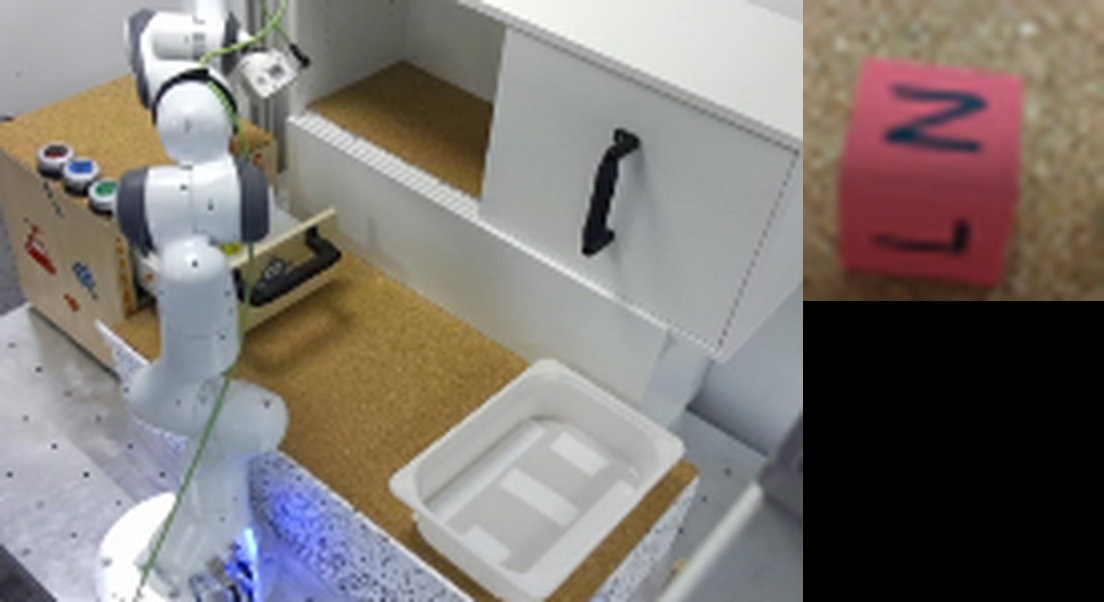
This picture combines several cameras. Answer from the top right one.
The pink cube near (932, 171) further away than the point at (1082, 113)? no
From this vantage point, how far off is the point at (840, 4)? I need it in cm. 24 centimeters
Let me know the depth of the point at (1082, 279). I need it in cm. 19 centimeters
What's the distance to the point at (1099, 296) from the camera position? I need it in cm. 19 centimeters
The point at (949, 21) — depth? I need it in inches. 9 inches
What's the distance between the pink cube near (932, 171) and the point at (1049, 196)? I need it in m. 0.05 meters
